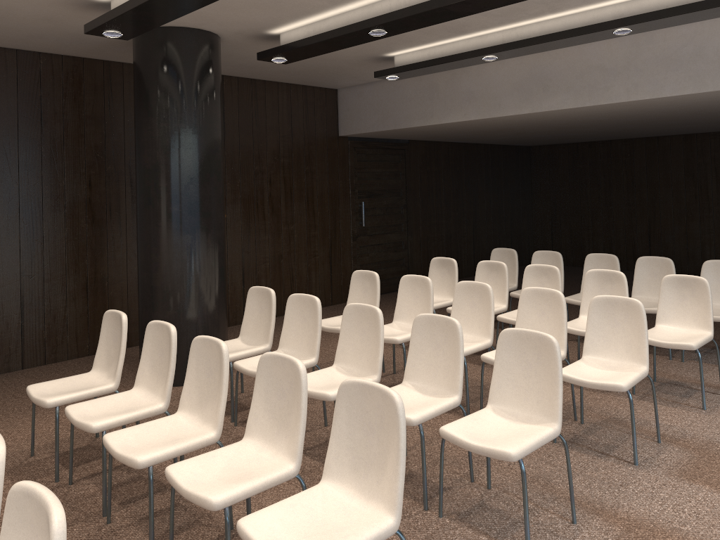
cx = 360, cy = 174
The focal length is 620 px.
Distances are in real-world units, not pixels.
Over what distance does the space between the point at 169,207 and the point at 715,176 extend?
30.2 ft

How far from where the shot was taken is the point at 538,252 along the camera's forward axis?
7144 mm

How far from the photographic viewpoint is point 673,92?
5796mm

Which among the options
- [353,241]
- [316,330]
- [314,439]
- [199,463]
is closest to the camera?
[199,463]

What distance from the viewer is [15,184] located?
605cm

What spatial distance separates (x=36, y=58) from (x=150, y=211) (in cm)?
221

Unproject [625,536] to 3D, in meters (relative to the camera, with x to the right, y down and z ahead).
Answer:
(1.25, 1.70, 2.90)

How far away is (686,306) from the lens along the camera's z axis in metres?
4.98

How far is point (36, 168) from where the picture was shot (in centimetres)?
619

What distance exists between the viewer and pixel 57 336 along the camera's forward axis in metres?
6.26

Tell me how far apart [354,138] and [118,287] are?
13.3 ft

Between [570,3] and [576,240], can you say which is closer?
[570,3]

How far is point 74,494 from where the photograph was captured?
137 inches

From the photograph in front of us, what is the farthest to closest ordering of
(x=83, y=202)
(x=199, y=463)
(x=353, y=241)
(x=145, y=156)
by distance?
(x=353, y=241) > (x=83, y=202) > (x=145, y=156) > (x=199, y=463)

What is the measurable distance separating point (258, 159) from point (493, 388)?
5.33 m

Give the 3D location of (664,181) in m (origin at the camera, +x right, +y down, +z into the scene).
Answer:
(5.44, 0.12, 11.03)

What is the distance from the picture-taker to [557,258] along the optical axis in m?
6.99

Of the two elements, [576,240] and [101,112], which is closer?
[101,112]

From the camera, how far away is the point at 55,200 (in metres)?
6.29

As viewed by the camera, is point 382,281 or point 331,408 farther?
point 382,281

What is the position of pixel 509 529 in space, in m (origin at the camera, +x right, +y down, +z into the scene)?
(0.73, 1.72, 3.00)

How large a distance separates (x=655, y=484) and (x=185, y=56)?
4679 mm

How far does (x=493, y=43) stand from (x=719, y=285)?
3.14 metres
